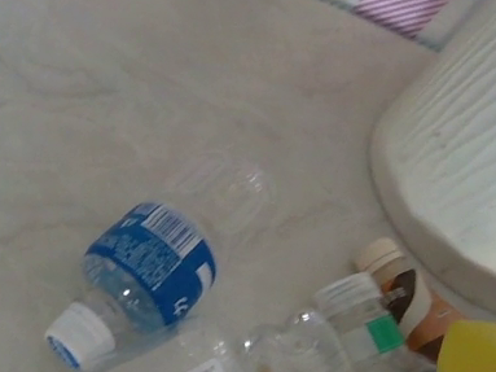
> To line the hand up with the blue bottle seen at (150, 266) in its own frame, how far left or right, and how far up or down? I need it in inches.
The in-plane displacement from the gripper axis to the blue bottle seen at (150, 266) amounts to 0.6 inches left and 3.5 inches down.
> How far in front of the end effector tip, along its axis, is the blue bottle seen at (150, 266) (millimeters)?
The blue bottle seen at (150, 266) is 139 millimeters ahead.
